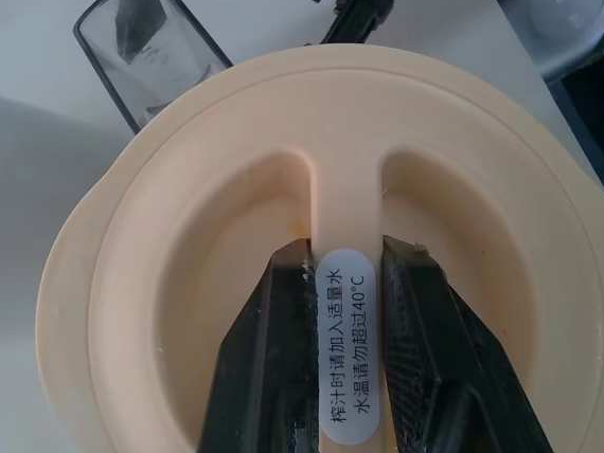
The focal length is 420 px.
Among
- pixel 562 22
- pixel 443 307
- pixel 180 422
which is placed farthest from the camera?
pixel 562 22

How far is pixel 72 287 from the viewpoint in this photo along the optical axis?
9.5 centimetres

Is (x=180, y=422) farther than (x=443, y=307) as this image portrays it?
Yes

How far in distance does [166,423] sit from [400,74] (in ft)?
0.317

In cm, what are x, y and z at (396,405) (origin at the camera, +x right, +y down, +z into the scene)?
(1.7, 3.3, 7.7)

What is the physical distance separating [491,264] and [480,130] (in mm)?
33

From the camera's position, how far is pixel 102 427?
0.092 meters

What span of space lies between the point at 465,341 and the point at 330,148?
53 millimetres

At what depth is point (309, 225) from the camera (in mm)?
103

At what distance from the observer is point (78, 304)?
94 millimetres

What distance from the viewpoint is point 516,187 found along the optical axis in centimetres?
9.8

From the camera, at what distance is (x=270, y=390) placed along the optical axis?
59 mm

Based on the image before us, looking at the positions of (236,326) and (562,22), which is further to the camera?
(562,22)

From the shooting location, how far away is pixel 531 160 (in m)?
0.099

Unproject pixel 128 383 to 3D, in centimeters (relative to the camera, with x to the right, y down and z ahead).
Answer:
(-3.8, 3.4, 9.1)

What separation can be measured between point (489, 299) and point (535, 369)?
1.9 centimetres

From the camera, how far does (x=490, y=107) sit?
100 mm

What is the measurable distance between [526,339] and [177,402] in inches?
3.12

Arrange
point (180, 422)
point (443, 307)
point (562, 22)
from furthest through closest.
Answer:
point (562, 22), point (180, 422), point (443, 307)

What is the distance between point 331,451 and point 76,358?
59mm

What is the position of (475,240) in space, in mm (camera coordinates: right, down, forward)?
(44, 4, 105)

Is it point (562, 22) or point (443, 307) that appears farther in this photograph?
point (562, 22)

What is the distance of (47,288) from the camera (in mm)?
95
